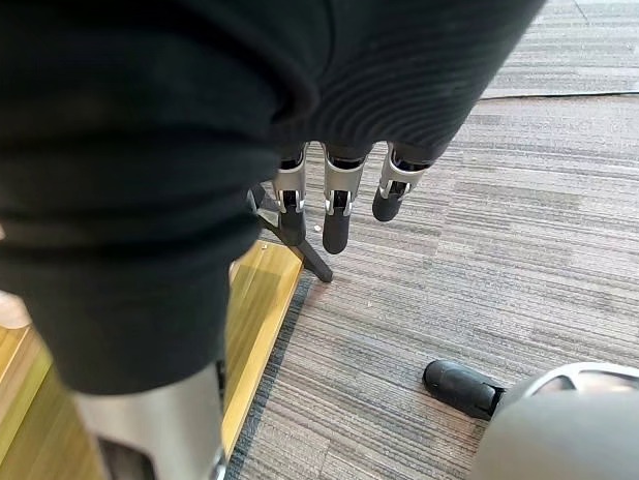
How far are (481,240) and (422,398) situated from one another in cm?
30.0

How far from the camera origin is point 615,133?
1.911 feet

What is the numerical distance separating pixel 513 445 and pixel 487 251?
423 millimetres

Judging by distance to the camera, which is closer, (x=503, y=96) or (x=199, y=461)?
(x=199, y=461)

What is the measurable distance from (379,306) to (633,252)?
0.410m

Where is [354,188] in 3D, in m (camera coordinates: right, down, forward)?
(0.016, -0.024, 0.146)

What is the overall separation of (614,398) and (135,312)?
0.248 meters

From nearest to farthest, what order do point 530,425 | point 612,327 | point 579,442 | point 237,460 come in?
point 579,442, point 530,425, point 612,327, point 237,460

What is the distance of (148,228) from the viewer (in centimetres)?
4.6

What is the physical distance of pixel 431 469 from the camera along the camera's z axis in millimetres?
466

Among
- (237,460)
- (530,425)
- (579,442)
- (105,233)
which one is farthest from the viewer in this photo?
(237,460)

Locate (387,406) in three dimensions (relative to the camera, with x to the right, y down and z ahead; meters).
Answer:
(0.114, 0.281, 0.518)

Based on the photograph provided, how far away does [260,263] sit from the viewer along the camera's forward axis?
567 millimetres

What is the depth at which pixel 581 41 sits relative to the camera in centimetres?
68.9

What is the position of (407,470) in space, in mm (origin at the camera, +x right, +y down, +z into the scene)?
(138, 360, 474)

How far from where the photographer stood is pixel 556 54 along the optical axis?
2.287 feet

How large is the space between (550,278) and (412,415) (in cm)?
32.1

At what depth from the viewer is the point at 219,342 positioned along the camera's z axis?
6.1 cm

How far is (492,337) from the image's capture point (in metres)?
0.510

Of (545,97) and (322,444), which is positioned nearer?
(322,444)

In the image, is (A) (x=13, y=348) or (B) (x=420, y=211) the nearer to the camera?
(A) (x=13, y=348)

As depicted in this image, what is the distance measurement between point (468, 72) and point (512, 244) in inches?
23.16

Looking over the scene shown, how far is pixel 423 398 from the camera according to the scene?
506mm
